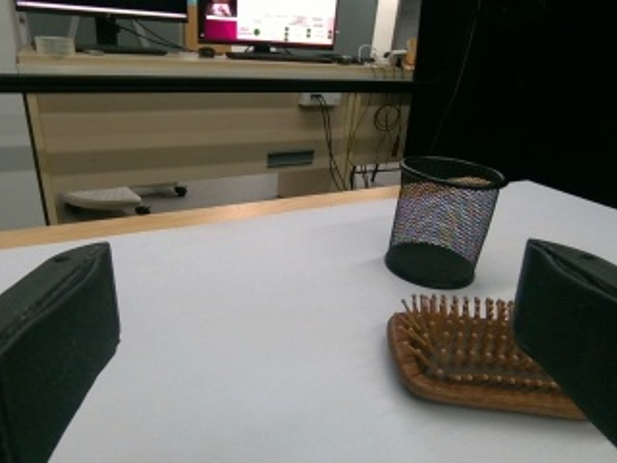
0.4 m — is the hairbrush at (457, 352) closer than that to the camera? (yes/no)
Yes
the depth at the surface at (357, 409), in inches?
9.6 in
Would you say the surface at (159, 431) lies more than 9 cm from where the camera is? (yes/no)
Yes
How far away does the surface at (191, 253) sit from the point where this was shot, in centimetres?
39.6 cm
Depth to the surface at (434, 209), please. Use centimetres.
35.5 cm
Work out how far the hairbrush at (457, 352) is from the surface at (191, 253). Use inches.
9.8 in
